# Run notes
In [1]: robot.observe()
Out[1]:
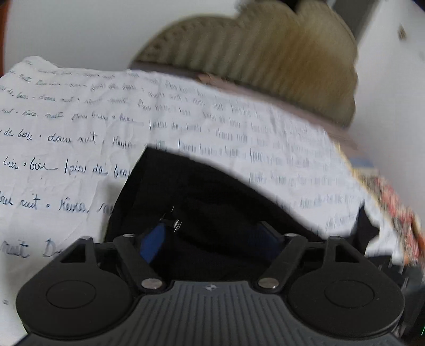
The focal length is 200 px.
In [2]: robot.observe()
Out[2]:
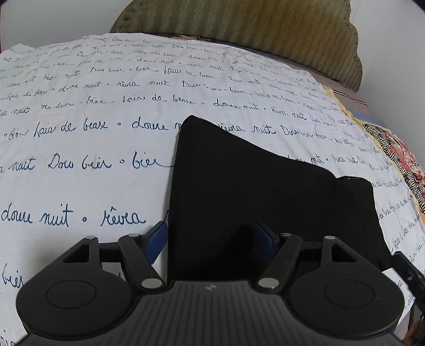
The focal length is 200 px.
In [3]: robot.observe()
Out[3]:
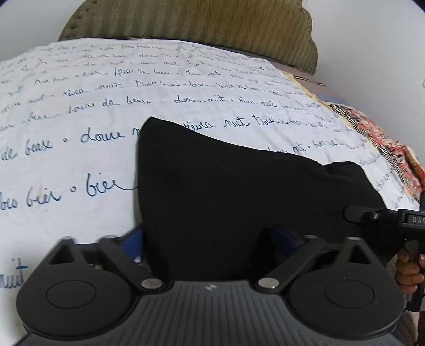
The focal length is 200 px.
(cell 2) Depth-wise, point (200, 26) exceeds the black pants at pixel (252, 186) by 63.7 cm.
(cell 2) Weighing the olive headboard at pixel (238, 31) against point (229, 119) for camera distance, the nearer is point (229, 119).
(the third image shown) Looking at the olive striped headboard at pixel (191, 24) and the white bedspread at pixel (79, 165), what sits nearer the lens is the white bedspread.
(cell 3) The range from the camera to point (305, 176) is 20.5 cm.
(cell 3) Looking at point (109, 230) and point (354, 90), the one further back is point (354, 90).
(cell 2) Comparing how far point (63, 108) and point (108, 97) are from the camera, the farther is point (108, 97).
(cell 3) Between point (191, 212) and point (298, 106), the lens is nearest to point (191, 212).
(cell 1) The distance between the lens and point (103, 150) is 28.2 cm.
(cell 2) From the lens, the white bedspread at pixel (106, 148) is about 20.7 cm away.
